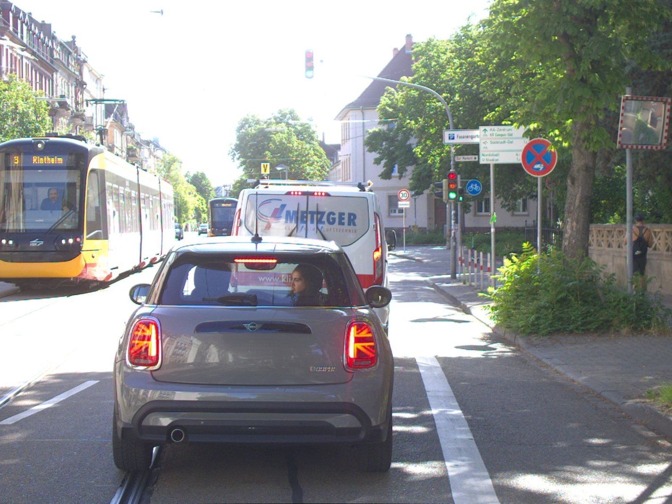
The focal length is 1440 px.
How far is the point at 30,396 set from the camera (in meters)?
12.9

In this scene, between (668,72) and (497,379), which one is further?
(668,72)

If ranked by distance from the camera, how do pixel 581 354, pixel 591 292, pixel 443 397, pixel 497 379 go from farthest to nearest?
pixel 591 292
pixel 581 354
pixel 497 379
pixel 443 397

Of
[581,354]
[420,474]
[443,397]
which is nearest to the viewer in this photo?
[420,474]

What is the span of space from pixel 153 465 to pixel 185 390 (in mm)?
621

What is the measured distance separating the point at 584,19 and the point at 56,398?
1137 centimetres

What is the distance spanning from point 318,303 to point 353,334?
1.03ft

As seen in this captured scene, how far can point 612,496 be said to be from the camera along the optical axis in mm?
8663

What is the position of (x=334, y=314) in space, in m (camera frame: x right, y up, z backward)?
(-0.01, -0.37, -8.46)

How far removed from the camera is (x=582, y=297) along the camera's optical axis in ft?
66.3

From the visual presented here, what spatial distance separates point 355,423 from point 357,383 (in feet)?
0.81

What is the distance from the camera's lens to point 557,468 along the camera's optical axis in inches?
376

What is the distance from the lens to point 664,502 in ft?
27.7

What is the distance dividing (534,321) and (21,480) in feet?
41.4

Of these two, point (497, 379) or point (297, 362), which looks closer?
point (297, 362)

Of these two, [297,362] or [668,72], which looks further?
[668,72]

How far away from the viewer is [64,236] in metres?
31.1

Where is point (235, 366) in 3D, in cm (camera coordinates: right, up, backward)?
(-58, -66, -834)

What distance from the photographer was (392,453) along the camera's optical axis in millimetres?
8597

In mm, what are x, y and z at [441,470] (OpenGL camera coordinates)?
(666, -1372, -9140)

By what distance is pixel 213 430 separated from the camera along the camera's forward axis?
26.9ft

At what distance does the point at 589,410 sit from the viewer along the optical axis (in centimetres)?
1261

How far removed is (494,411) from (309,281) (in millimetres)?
3626
